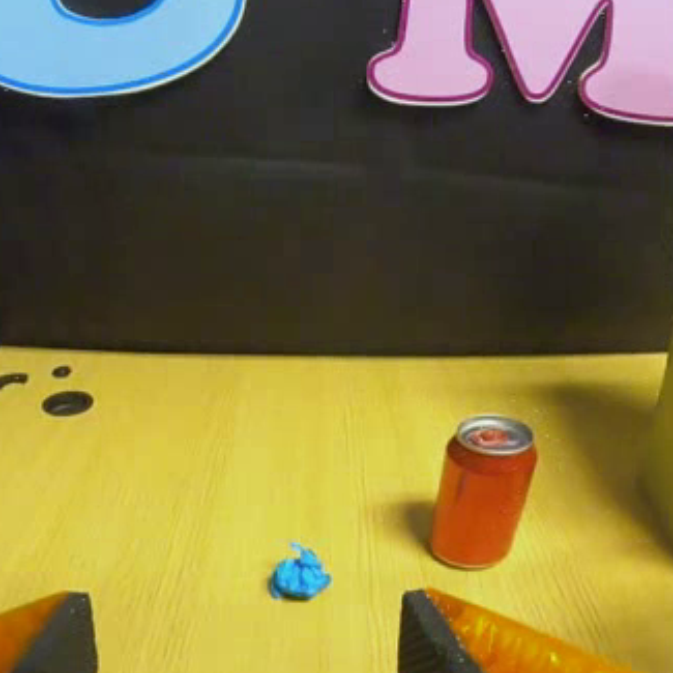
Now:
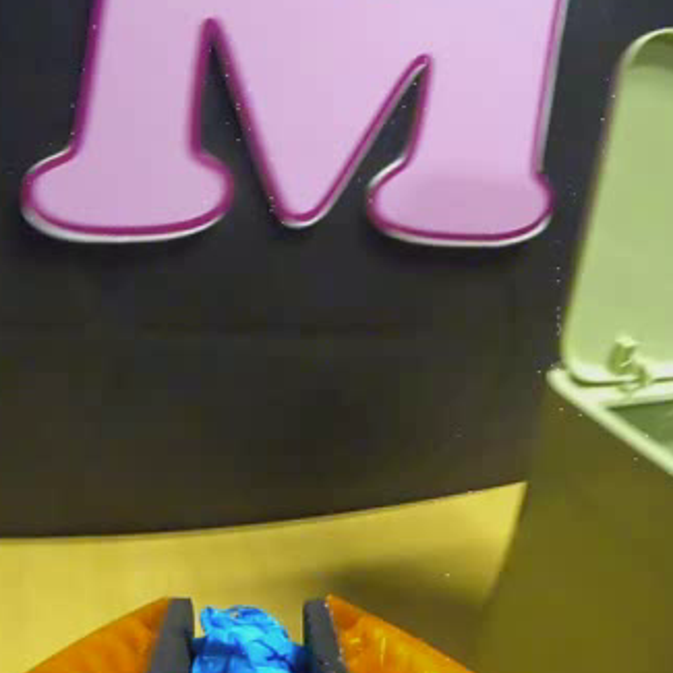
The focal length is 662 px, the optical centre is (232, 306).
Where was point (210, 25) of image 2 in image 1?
out of view
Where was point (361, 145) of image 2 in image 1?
[572, 52]
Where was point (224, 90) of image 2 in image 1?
[485, 16]
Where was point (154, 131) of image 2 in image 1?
[445, 39]
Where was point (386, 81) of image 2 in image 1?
[584, 13]
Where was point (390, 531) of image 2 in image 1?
[585, 364]
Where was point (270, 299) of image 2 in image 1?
[516, 153]
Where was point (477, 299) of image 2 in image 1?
[651, 163]
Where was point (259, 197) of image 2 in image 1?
[510, 82]
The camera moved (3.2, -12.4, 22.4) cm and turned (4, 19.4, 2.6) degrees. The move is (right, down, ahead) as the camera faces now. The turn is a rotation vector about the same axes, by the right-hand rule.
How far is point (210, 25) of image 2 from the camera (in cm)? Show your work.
Match in image 1: out of view, so can't triangulate
Depth by eye ≈ 33.5 cm
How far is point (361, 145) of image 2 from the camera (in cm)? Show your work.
Match in image 1: (572, 52)
Lens distortion: too large to triangulate
Depth by eye ≈ 38.3 cm
